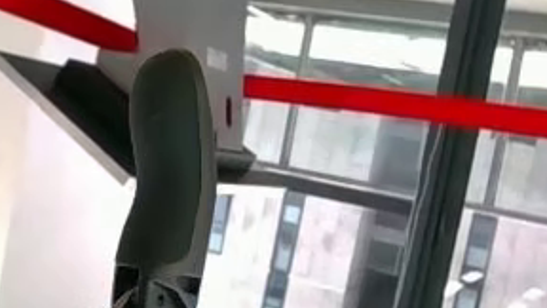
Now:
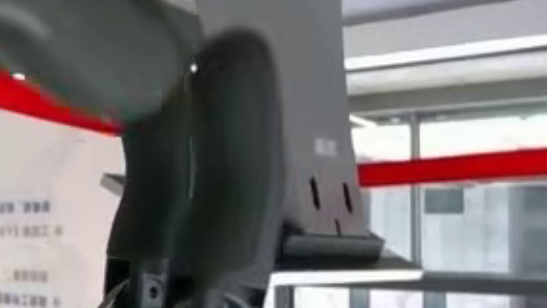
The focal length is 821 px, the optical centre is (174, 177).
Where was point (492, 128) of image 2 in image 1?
[380, 43]
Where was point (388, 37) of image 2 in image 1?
out of view
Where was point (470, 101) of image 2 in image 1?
[365, 11]
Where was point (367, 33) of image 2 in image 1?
out of view
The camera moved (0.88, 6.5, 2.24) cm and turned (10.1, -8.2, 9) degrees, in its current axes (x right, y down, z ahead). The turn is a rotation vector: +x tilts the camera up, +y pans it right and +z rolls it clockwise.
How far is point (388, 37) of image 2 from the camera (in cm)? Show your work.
In image 1: out of view, so can't triangulate
Estimated depth ≈ 370.5 cm
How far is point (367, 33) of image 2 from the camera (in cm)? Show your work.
In image 1: out of view, so can't triangulate
Estimated depth ≈ 376.0 cm
